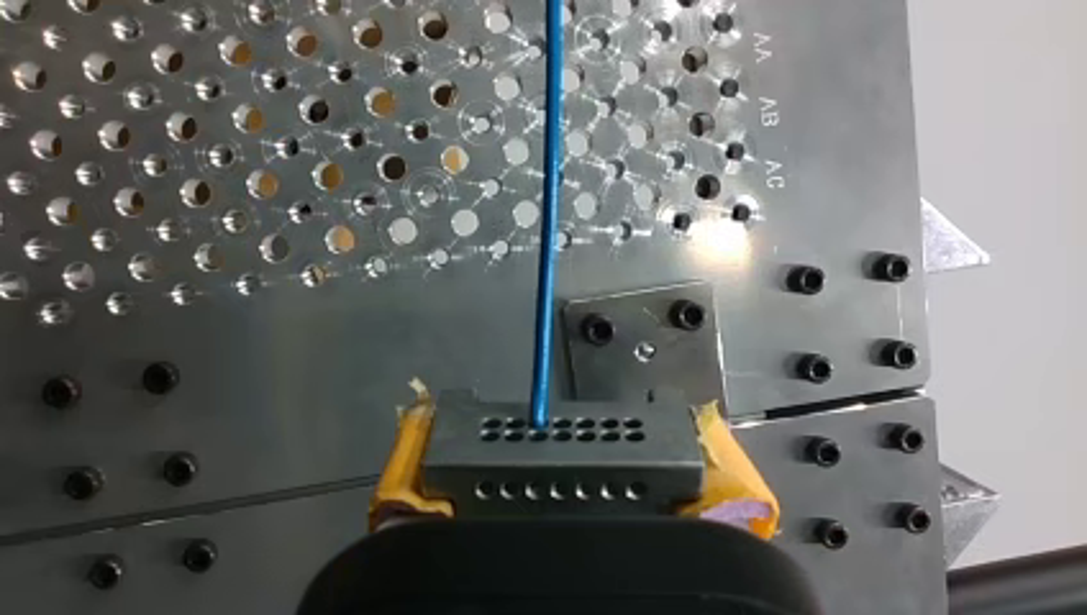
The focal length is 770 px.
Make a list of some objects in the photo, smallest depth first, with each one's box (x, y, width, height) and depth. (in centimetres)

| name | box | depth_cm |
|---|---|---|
| black bolt | [41, 377, 41, 33] | 24.2 |
| black bolt | [144, 361, 35, 34] | 24.4 |
| black bolt | [62, 466, 43, 34] | 24.6 |
| black bolt | [162, 454, 38, 33] | 24.9 |
| black bolt | [582, 313, 33, 33] | 25.1 |
| black bolt | [87, 556, 39, 33] | 25.1 |
| black bolt | [669, 300, 39, 31] | 25.2 |
| black bolt | [182, 541, 36, 33] | 25.4 |
| small metal plate | [561, 284, 165, 121] | 25.5 |
| black bolt | [787, 266, 39, 29] | 25.5 |
| black bolt | [872, 254, 41, 28] | 25.8 |
| black bolt | [795, 354, 38, 30] | 26.3 |
| black bolt | [879, 341, 39, 28] | 26.6 |
| black bolt | [887, 425, 38, 29] | 26.7 |
| black bolt | [805, 438, 36, 28] | 26.8 |
| black bolt | [815, 520, 34, 31] | 27.3 |
| black bolt | [897, 505, 36, 31] | 27.5 |
| small metal plate | [736, 397, 210, 218] | 27.8 |

